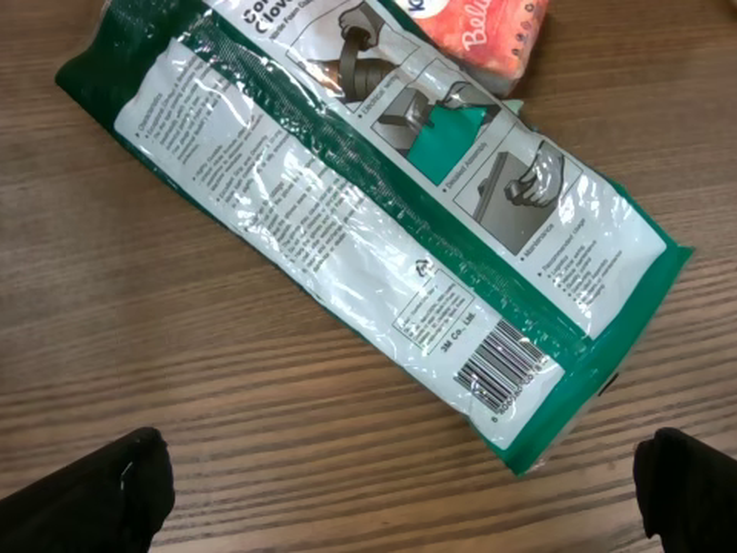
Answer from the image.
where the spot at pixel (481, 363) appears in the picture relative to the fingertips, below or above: Above
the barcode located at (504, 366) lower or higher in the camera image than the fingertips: Higher
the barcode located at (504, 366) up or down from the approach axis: Down
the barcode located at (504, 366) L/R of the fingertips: Right
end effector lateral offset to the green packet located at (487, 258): 3.5cm right
